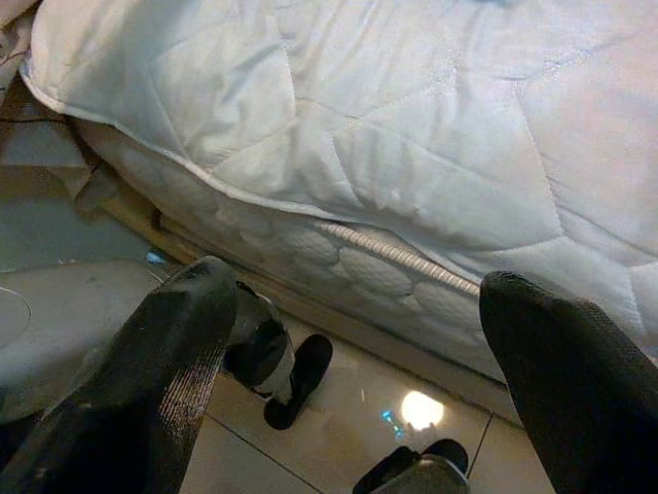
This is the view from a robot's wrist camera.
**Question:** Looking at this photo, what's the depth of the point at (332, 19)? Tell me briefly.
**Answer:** Somewhere near 0.304 m.

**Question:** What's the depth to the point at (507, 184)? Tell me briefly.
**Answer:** About 0.239 m from the camera.

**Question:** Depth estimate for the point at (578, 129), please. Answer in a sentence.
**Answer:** It's roughly 0.227 m from the lens.

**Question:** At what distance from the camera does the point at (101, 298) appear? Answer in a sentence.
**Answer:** The camera is 0.284 m from the point at (101, 298).

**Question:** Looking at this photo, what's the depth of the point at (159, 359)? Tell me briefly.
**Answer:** Roughly 0.063 m from the viewpoint.

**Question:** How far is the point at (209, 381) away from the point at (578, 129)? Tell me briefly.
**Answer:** Just about 0.235 m.

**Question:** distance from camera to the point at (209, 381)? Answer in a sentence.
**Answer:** The depth is 0.084 m.

